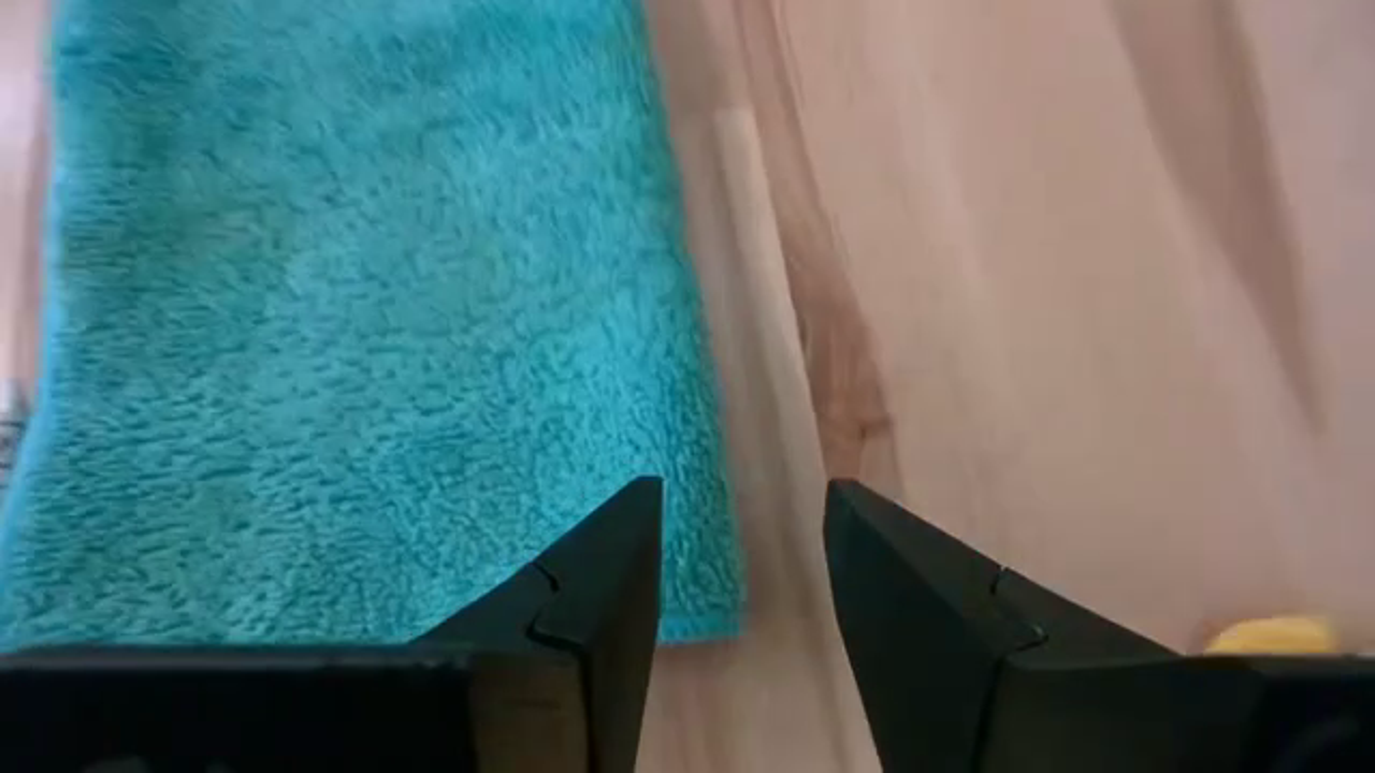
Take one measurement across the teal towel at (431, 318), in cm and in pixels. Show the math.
Physical size ~ 13.9 cm
Edge pixels: (48, 324), (699, 315)
Size in pixels = sqrt((699 - 48)**2 + (324 - 315)**2) = 651 px
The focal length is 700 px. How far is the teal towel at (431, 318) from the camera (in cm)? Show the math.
Depth = focal length * physical size / size in pixels = 700 * 13.9 / 651 = 14.9 cm
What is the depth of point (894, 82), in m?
0.173
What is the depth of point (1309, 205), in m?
0.165
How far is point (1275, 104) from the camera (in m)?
0.170
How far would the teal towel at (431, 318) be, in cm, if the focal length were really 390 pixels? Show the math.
Depth = focal length * physical size / size in pixels = 390 * 13.9 / 651 = 8.3 cm
